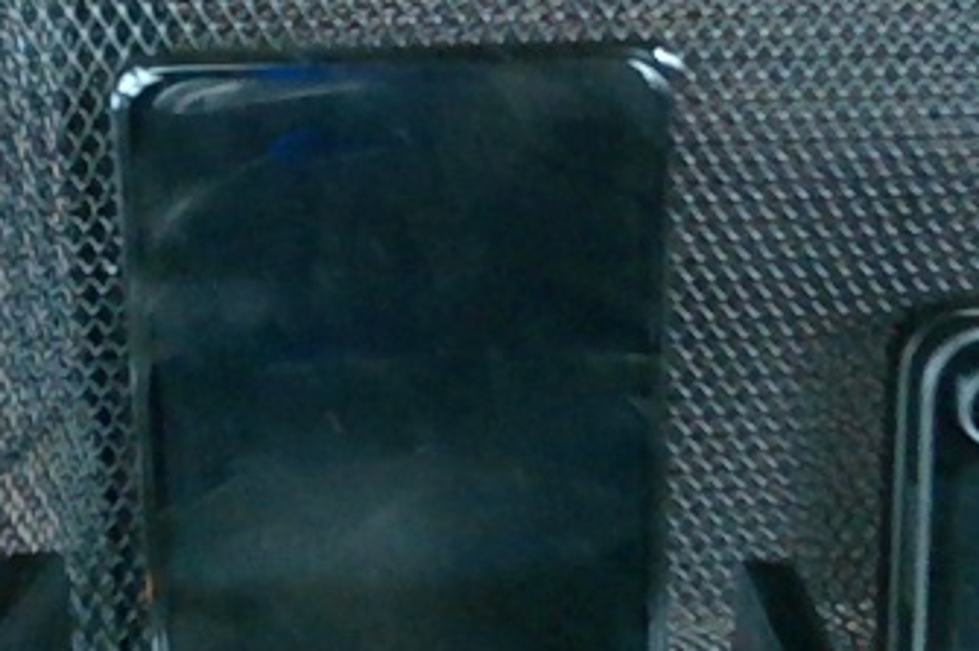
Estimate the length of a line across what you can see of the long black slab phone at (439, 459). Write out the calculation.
Physical size ≈ 6.8 cm
Endpoints: (141, 459), (656, 459)
Size in pixels = 656 − 141 = 515 px
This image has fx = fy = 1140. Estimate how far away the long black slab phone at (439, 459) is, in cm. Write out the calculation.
Depth = focal length × physical size ÷ size in pixels = 1140 × 6.8 ÷ 515 = 15.1 cm
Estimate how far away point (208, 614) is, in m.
0.153
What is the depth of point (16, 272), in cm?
17.9
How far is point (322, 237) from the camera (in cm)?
14.5
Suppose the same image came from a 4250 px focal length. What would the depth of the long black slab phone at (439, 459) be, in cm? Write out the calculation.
Depth = focal length × physical size ÷ size in pixels = 4250 × 6.8 ÷ 515 = 56.1 cm
